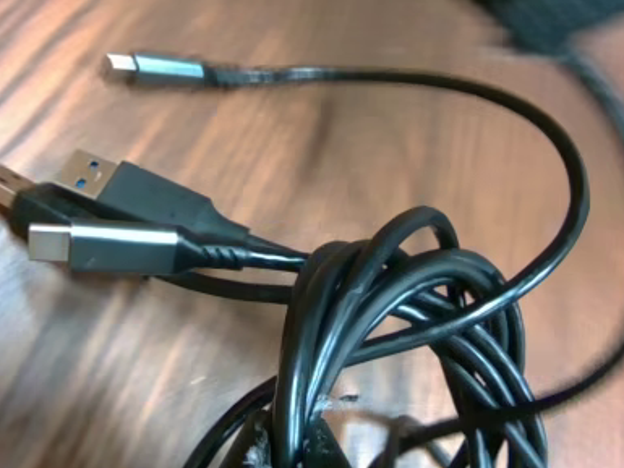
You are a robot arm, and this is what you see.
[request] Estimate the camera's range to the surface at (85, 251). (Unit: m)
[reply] 0.12 m
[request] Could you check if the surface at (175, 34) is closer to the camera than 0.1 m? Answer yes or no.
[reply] no
